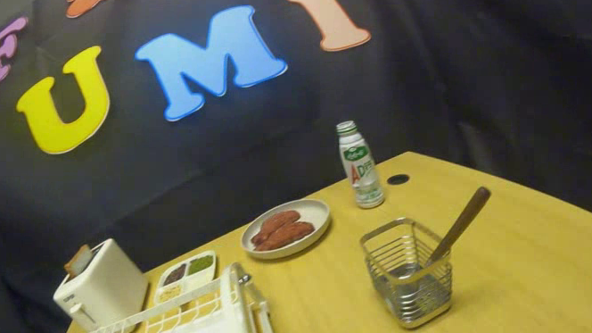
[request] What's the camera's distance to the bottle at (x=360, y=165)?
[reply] I'd say 56.2 cm.
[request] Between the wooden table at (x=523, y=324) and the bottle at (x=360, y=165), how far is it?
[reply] Best guess: 42.6 cm.
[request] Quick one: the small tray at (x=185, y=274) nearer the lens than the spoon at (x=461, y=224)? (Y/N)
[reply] N
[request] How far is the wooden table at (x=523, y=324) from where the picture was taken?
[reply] It's about 18.7 cm away.
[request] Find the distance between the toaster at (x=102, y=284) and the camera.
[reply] 41.9 cm from the camera.
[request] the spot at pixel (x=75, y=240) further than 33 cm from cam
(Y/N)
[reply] Y
